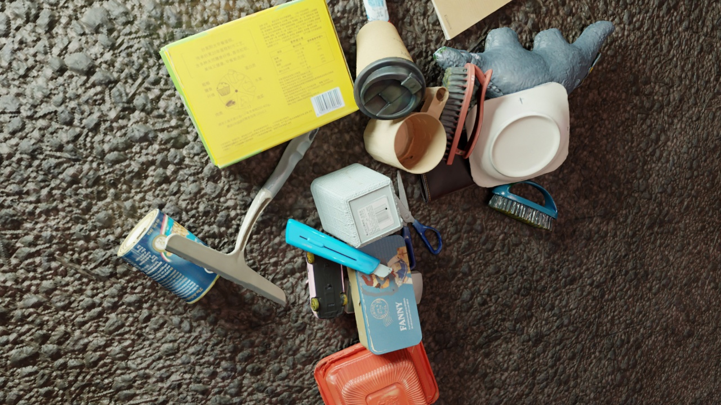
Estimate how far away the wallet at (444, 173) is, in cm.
83.9
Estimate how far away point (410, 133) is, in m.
0.701
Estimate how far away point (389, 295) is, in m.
0.752
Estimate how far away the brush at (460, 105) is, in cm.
75.2
